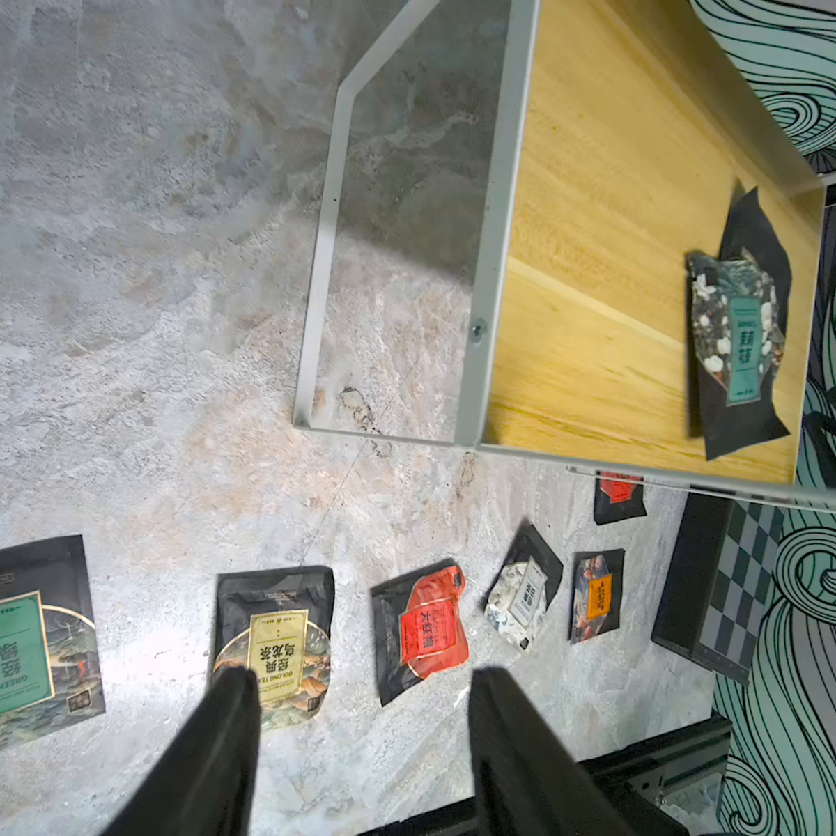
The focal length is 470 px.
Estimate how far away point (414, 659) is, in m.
0.348
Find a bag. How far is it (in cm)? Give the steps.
Location: (272, 605)
Edges: (213, 644), (330, 650)
Apparent size = sqrt((330 - 213)**2 + (650 - 644)**2) = 117 px
Actual size ~ 7.6 cm
Depth = focal length * actual size / apparent size = 470 * 7.6 / 117 = 30.5 cm
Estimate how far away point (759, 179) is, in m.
0.257
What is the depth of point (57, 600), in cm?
23.0
